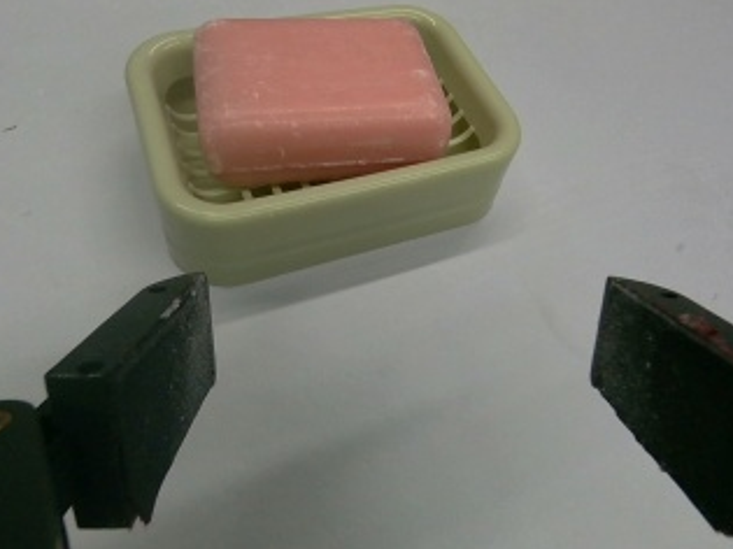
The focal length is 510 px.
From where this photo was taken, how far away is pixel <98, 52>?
I'd estimate 20.4 cm.

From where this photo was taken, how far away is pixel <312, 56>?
I'd estimate 15.5 cm.

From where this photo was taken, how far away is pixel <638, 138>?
I'd estimate 22.9 cm.

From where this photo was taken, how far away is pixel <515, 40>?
I'd estimate 25.1 cm.

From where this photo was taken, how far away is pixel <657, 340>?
I'd estimate 8.1 cm.

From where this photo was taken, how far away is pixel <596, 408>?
I'd estimate 16.2 cm.

